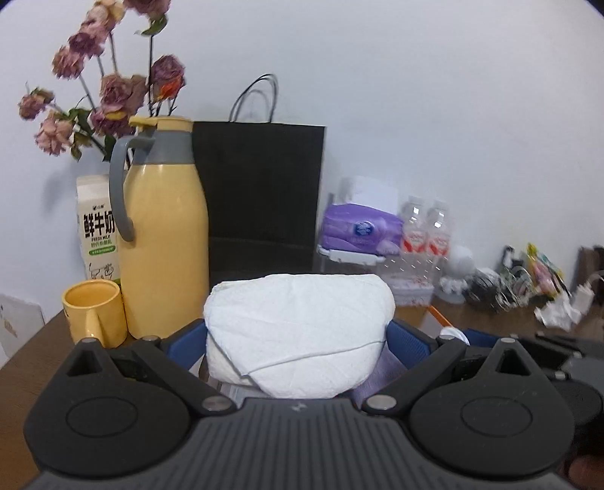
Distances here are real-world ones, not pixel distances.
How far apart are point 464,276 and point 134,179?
67.9 cm

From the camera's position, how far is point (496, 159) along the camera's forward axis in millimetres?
569

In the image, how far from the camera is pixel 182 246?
339mm

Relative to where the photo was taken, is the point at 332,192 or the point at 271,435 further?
the point at 332,192

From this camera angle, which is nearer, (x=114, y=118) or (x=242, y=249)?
(x=114, y=118)

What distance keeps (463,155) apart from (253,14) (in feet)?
1.90

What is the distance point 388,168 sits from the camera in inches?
22.14

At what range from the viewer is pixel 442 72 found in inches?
19.78

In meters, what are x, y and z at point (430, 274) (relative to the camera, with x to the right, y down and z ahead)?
(0.296, 0.051, 0.591)

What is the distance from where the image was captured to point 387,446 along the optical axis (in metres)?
0.04

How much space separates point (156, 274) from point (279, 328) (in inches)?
10.26

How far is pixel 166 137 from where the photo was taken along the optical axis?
30.5 cm

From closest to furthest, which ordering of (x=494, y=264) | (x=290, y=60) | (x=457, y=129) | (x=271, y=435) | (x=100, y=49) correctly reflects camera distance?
(x=271, y=435) < (x=100, y=49) < (x=290, y=60) < (x=457, y=129) < (x=494, y=264)

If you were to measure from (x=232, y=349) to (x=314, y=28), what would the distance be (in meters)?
0.63

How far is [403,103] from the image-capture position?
1.717ft

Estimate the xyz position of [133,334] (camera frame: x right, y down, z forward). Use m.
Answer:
(-0.246, 0.121, 0.351)

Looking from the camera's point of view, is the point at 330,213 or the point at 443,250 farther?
the point at 443,250

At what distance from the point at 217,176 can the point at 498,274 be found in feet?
2.28

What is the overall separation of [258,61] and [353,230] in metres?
0.40

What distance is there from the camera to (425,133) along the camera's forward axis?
0.55 meters

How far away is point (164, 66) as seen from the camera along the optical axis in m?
0.31

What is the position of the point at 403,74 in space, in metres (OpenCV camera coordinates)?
(0.228, -0.394, 0.503)

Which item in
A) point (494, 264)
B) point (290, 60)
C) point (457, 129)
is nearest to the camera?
point (290, 60)
